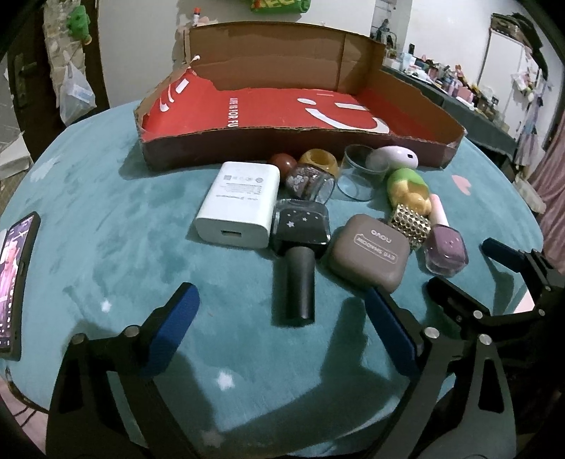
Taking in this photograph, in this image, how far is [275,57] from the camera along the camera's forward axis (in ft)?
1.003

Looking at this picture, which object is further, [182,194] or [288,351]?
[182,194]

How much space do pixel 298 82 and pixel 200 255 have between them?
14.75 inches

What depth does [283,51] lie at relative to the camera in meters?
0.298

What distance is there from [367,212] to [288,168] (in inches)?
2.79

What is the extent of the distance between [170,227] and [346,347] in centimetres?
13.5

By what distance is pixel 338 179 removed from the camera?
0.176 meters

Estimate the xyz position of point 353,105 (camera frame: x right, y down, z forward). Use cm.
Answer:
(13.2, -21.7, 33.7)

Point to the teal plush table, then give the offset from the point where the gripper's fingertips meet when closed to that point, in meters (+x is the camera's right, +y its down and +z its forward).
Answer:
(106, 230), offset (-0.137, -0.031, 0.001)

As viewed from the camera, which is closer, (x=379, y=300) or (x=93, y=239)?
(x=379, y=300)

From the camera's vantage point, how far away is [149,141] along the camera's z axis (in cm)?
14.5

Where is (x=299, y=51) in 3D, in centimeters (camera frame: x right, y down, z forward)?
(3.5, -31.6, 30.0)

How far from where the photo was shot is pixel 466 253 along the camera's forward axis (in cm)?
12.2

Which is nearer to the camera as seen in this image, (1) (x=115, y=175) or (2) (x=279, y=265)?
(2) (x=279, y=265)

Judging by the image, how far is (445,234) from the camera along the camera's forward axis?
0.131 metres

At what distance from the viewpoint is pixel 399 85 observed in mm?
269

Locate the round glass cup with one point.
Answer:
(360, 173)

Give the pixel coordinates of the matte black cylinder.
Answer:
[295, 279]

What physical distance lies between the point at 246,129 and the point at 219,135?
0.072ft

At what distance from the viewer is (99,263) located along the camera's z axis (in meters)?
0.113

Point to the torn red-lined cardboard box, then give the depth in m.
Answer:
(353, 141), 0.178 m
